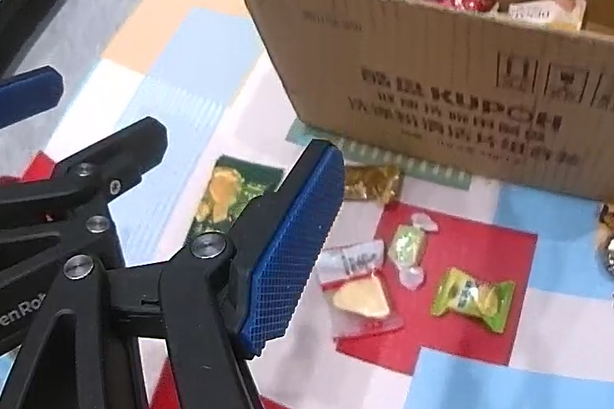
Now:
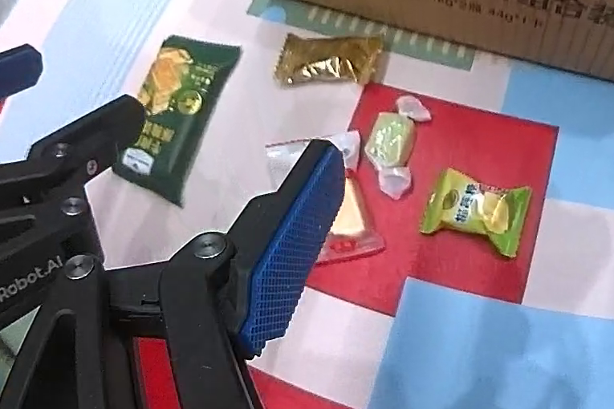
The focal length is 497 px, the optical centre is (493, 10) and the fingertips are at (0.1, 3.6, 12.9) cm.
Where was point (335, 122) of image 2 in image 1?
[363, 231]
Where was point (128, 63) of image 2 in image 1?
[185, 176]
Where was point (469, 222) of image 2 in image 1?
[468, 307]
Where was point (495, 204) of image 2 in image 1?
[487, 294]
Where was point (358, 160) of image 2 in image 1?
[383, 262]
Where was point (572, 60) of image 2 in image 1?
[548, 183]
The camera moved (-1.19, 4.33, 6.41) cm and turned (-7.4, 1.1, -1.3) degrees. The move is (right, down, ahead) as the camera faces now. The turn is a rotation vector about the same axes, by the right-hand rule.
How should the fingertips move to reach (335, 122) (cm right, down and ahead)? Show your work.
Match in image 1: (363, 231)
Lens distortion: too large to triangulate
Depth by eye ~ 22.1 cm
Right of the camera ~ -7.5 cm
Down from the camera ~ 5.2 cm
From the fingertips = (right, down, depth) - fingertips = (-7.5, 5.2, 22.1) - (0.1, 3.6, 12.9) = (-7.6, 1.6, 9.2) cm
Between the fingers? no
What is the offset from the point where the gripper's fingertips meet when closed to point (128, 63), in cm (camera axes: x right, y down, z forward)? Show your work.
Match in image 1: (185, 176)
Lens distortion: too large to triangulate
Depth by eye ~ 22.9 cm
Right of the camera ~ -21.2 cm
Down from the camera ~ 3.1 cm
From the fingertips = (right, down, depth) - fingertips = (-21.2, 3.1, 22.9) - (0.1, 3.6, 12.9) = (-21.3, -0.5, 10.0) cm
Between the fingers? no
